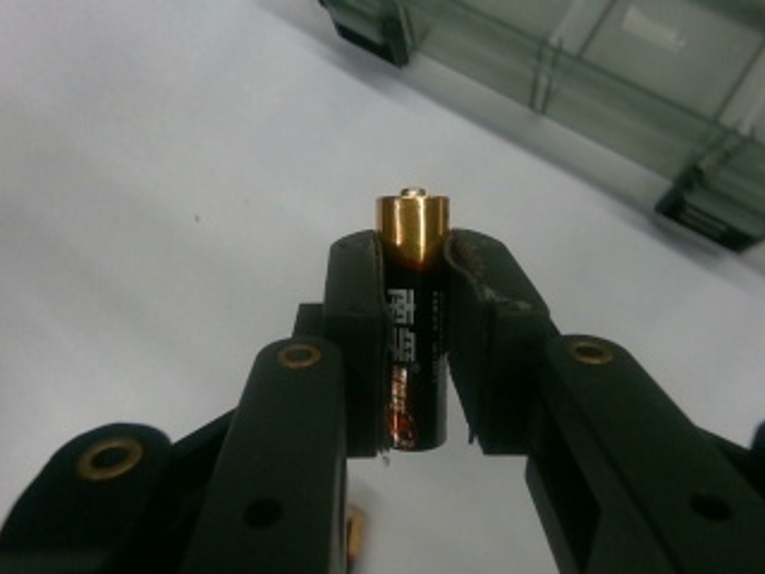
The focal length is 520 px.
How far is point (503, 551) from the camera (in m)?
0.156
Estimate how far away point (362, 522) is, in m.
0.164
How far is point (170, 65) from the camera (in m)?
0.200
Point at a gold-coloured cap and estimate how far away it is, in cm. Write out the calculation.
Pixel: (412, 214)
Edges: (376, 228), (448, 228)
Apparent size = 448 - 376 = 72 px
Physical size ~ 1.3 cm
Distance from the camera = focal length * physical size / apparent size = 520 * 1.3 / 72 = 9.4 cm
